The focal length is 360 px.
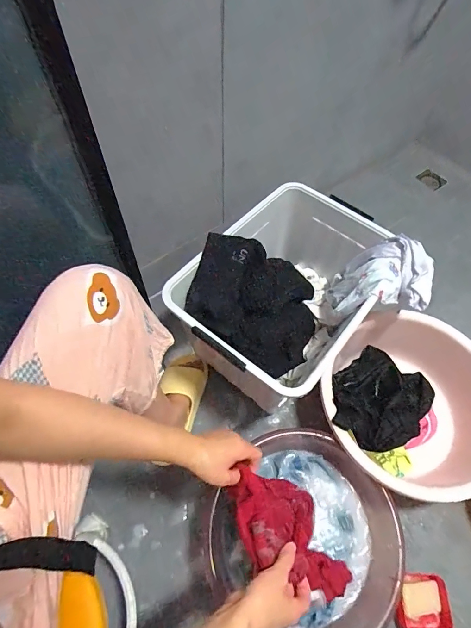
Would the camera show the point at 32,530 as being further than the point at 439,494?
No

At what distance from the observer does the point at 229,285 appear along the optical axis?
758mm

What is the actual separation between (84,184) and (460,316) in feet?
3.644

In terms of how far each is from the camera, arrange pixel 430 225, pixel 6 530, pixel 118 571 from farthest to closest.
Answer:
pixel 430 225, pixel 118 571, pixel 6 530

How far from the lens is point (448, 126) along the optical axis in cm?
117.2

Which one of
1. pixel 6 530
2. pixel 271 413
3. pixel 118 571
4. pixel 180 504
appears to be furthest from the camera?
pixel 271 413

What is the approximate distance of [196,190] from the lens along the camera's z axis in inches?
37.38

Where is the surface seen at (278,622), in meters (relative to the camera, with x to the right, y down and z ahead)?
(0.050, 0.353, 0.421)

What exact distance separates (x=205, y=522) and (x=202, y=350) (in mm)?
360

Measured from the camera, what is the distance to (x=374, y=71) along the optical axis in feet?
3.221

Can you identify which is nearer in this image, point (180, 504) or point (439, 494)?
point (439, 494)

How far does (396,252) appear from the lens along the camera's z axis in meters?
0.699

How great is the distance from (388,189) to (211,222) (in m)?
0.715

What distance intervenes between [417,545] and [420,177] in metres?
1.177

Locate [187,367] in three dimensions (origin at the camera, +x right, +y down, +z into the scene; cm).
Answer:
(-11.1, 12.3, 85.3)

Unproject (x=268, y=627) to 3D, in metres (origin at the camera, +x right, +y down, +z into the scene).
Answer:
(0.039, 0.351, 0.414)

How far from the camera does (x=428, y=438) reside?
77.3 centimetres

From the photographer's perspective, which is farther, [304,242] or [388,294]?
[304,242]

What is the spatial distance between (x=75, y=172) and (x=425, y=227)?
1194 millimetres

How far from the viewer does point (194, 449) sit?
48.4 centimetres

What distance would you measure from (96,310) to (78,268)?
0.066m

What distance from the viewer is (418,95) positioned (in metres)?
1.103

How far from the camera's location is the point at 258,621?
0.407m
